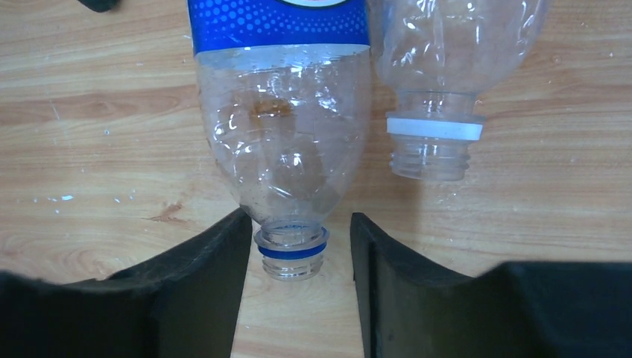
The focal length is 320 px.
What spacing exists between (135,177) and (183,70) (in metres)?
0.07

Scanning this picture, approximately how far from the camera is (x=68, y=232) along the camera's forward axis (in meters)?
0.20

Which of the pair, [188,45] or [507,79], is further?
[188,45]

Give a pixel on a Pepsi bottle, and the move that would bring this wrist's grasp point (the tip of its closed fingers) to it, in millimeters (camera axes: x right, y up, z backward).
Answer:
[283, 134], offset (-4, 32, 42)

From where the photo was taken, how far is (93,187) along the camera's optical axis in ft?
0.63

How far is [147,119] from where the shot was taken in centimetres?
17.5

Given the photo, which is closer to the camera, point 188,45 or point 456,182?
point 456,182

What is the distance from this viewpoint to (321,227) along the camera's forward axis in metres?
0.13

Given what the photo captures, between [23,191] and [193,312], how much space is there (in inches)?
8.14

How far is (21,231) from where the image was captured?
211 mm

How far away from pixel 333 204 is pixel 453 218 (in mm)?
60

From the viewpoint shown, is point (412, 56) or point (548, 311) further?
point (412, 56)

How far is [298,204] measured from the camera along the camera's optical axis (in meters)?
0.12

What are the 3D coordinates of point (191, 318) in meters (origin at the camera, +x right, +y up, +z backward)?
(-0.029, -0.034, -0.076)

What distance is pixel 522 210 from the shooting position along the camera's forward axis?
137mm

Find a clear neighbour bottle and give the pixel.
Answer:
[447,74]

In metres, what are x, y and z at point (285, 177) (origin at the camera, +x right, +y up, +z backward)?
(-0.009, 0.000, -0.111)

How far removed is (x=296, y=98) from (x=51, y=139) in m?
0.18

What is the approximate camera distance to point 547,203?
0.440 feet
